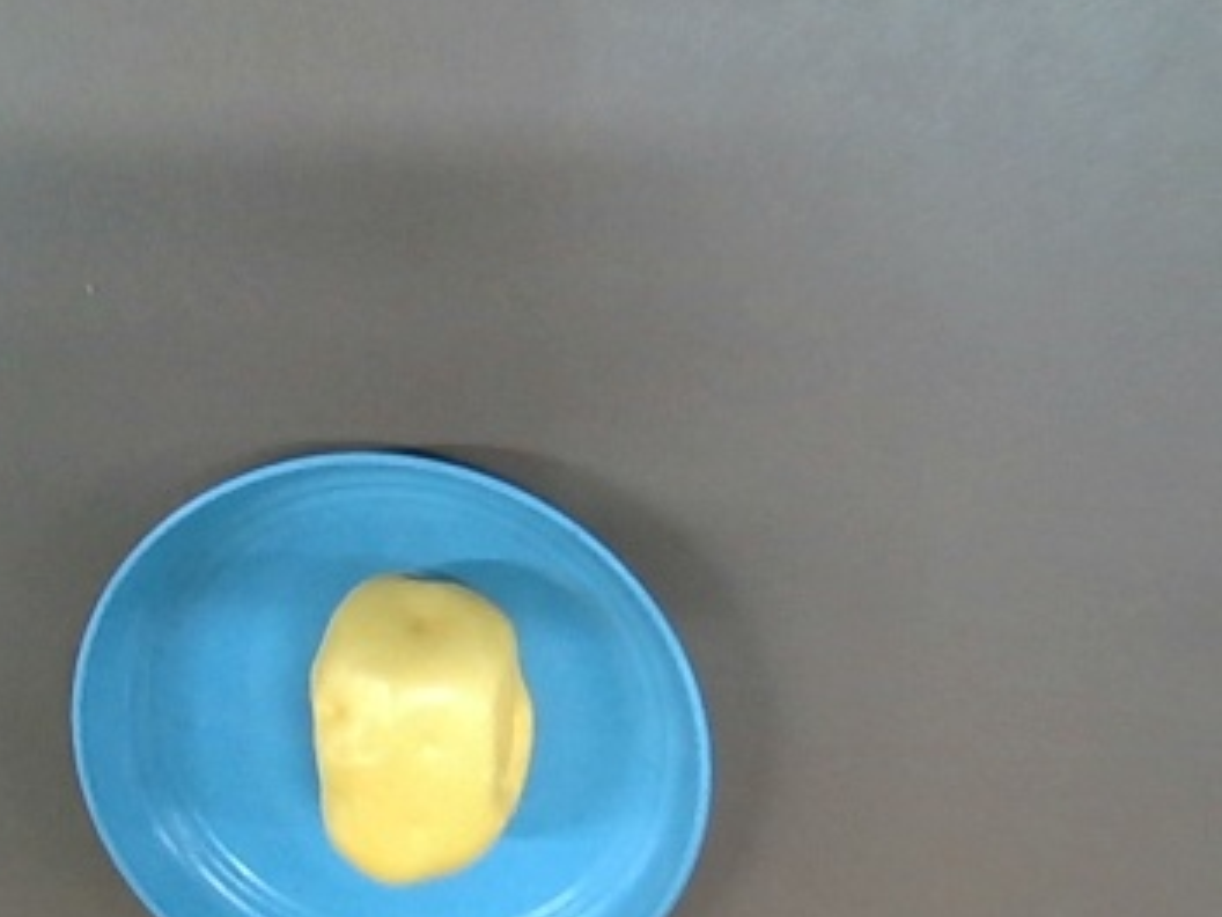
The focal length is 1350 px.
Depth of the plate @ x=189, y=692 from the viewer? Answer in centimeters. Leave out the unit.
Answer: 42.9
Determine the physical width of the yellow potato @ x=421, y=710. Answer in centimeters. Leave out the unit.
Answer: 6.4
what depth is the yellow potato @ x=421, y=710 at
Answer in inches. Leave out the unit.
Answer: 15.1
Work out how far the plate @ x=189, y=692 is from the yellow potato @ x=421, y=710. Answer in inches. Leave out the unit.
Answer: 3.6
